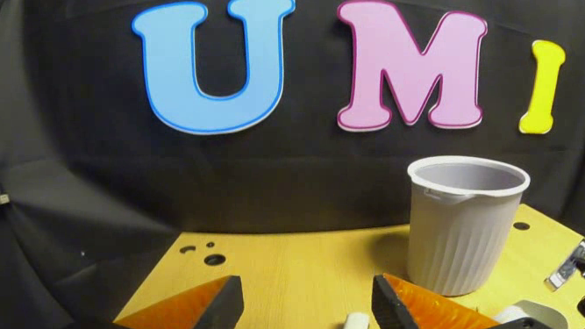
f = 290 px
[INFO] measured depth of the point at <181, 200>: 64 centimeters
[INFO] measured depth of the point at <290, 313>: 44 centimeters
[INFO] measured depth of the point at <267, 159>: 61 centimeters
